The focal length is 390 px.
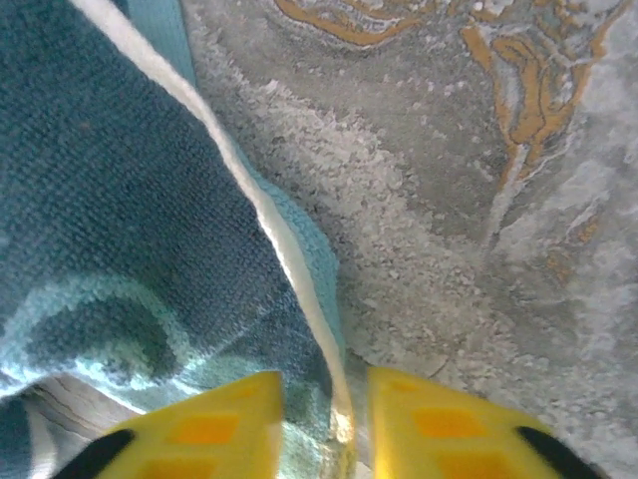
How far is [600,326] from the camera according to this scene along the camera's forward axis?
0.081m

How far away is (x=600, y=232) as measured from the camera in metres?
0.078

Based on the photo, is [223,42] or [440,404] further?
[223,42]

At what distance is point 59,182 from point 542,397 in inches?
4.81

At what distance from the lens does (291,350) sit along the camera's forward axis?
95 millimetres

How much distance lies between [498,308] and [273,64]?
7.8cm

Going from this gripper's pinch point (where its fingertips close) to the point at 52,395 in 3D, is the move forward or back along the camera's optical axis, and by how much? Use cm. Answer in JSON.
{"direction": "forward", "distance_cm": 3.5}

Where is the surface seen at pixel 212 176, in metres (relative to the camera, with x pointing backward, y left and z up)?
(-0.095, 0.026, 0.016)

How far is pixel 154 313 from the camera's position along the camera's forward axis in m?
0.098

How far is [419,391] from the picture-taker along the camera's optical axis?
0.077 m

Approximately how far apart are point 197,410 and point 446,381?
0.056 metres

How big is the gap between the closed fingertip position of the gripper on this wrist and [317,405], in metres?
0.006

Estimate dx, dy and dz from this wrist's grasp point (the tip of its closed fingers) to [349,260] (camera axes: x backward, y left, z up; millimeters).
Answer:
(-2, -6, 30)

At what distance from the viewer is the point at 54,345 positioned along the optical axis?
0.093 metres

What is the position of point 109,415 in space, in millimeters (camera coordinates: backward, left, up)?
(-126, 69, -57)

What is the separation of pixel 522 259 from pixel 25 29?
12.6cm

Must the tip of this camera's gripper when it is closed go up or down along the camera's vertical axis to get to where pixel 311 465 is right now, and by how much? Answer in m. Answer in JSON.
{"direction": "down", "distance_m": 0.023}

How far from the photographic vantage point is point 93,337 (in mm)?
93

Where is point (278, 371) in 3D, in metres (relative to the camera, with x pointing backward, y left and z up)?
(-0.090, 0.010, -0.030)

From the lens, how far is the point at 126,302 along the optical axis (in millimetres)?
96

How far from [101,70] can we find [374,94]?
6.5 centimetres

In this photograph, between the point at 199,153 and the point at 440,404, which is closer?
the point at 440,404

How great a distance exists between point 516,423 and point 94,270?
96 mm

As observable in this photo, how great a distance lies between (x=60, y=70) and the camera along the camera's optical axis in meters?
0.091
